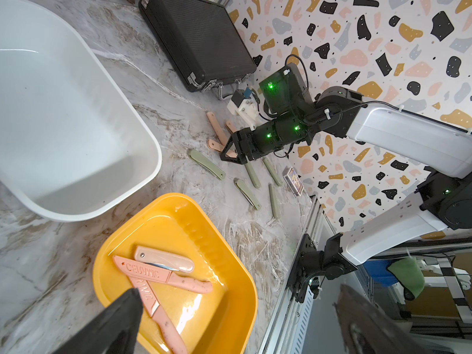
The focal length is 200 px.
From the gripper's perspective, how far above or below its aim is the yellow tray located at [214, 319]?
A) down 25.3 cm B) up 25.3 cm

A)

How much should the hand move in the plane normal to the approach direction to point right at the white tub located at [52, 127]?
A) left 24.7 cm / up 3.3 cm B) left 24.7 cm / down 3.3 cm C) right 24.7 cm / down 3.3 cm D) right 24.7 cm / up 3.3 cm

A)

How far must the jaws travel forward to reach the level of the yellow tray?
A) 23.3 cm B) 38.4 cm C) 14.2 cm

C)

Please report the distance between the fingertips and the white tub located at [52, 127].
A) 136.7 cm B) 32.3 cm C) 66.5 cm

B)

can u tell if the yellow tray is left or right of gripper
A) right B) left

B)

